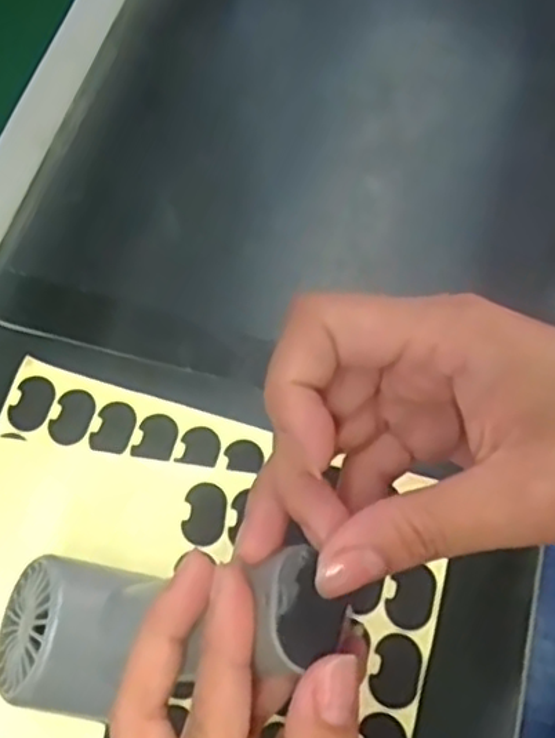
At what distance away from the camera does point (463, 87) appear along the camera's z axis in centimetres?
48.3

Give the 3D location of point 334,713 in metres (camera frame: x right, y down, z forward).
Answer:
(0.014, 0.086, 0.204)

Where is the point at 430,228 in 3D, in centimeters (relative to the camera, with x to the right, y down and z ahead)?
(8.5, -8.0, 45.3)

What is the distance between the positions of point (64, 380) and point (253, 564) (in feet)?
0.676

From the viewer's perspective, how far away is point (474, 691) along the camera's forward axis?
0.344 m

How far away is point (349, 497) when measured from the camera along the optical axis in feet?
0.795

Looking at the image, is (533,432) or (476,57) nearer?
(533,432)

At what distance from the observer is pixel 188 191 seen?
45.2 centimetres

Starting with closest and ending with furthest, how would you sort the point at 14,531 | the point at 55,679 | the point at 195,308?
the point at 55,679, the point at 14,531, the point at 195,308

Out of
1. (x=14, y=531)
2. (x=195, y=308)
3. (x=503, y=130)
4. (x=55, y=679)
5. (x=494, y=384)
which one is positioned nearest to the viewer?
(x=494, y=384)

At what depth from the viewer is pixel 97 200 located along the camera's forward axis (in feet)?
1.436

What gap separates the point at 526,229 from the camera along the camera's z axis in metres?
0.453

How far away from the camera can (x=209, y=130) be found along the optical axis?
482mm

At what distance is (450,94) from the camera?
482 millimetres

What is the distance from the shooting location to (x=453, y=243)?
45.1cm

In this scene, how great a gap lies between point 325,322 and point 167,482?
7.83 inches

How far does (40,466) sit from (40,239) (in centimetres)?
12.9

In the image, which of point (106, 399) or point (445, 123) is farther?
point (445, 123)

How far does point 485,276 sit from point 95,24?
29.7cm

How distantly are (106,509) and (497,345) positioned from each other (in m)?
0.228

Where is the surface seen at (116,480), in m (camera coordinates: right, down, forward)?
(-0.077, 0.053, 0.374)

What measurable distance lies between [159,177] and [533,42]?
0.249m

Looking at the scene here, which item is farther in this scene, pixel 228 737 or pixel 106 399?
pixel 106 399
